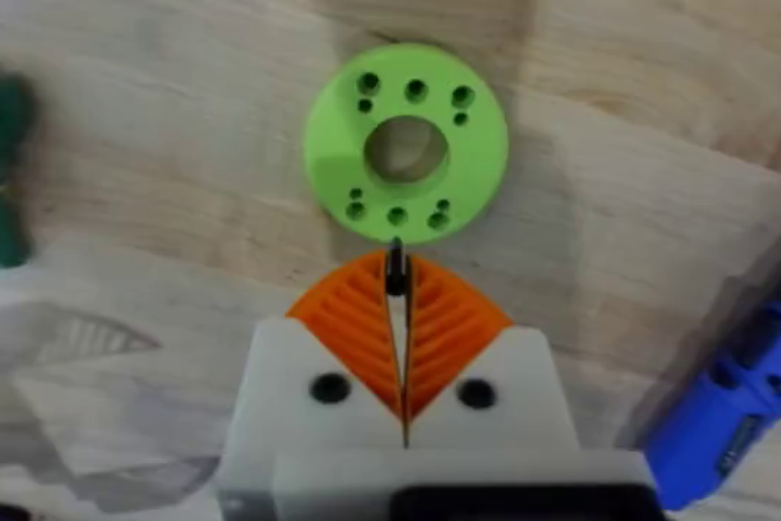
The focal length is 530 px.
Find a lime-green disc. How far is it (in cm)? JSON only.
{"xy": [410, 80], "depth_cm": 21.2}
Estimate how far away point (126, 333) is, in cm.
30.0
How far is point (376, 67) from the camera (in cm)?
20.8
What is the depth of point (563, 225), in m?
0.272
